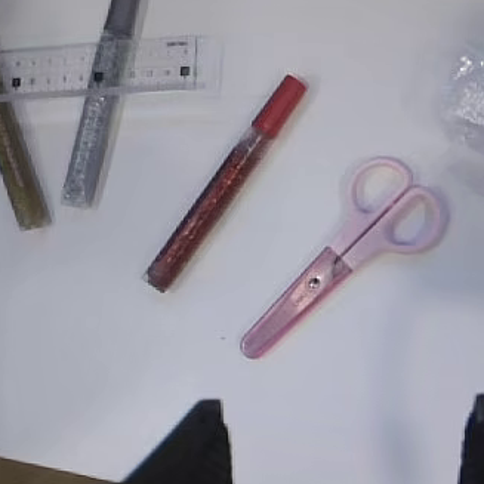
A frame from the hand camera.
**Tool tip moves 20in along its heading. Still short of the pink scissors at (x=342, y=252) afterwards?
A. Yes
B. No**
B.

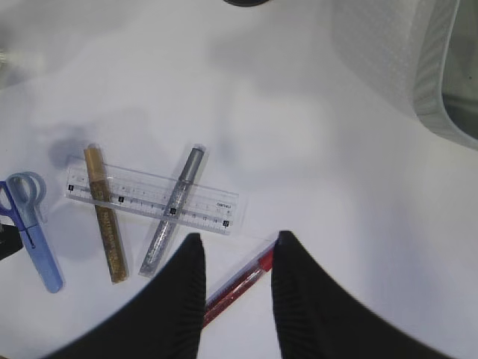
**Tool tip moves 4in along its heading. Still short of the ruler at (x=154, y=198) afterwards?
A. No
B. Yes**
B.

